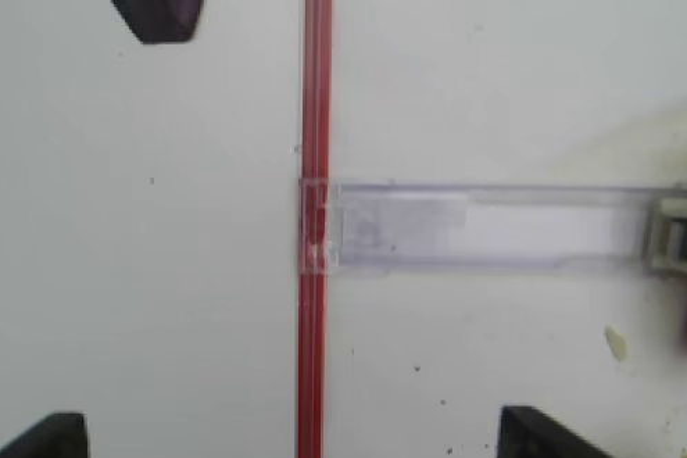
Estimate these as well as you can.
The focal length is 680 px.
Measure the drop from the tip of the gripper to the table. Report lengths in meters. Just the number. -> 0.16
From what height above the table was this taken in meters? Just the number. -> 0.27
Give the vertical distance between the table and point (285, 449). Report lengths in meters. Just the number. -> 0.00
